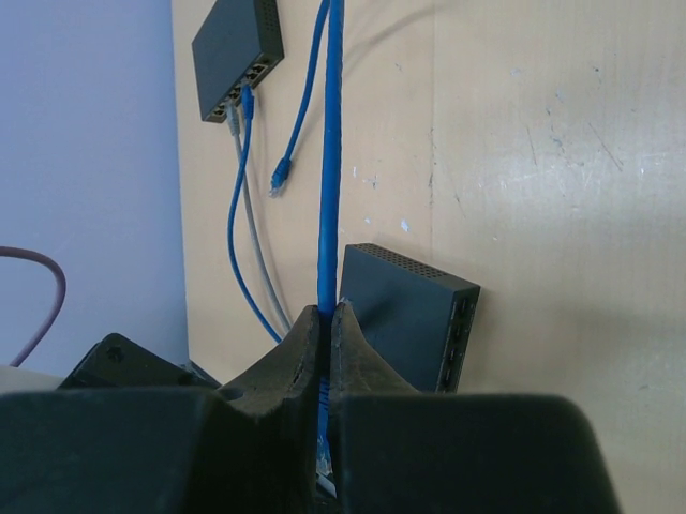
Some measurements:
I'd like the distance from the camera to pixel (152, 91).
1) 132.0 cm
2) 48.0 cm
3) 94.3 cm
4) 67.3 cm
4
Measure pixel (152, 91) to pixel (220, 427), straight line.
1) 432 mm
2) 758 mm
2
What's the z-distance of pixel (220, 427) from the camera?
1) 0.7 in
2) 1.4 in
2
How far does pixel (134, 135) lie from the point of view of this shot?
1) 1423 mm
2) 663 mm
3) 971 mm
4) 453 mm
2
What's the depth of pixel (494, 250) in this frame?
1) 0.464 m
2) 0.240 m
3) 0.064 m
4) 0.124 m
2
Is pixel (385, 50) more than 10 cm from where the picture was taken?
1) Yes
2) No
1
